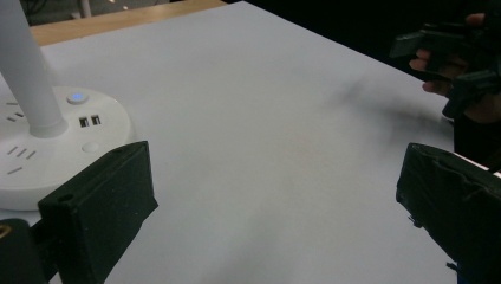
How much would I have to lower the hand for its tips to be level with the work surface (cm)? 10.8
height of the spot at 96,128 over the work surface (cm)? 2.9
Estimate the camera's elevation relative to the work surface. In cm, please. 18.9
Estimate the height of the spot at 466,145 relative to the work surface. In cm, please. 0.0
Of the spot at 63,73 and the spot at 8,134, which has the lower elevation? spot at 63,73
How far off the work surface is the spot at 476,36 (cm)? 12.9
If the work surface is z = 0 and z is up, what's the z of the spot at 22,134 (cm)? 2.9
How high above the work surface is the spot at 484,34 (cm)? 13.3
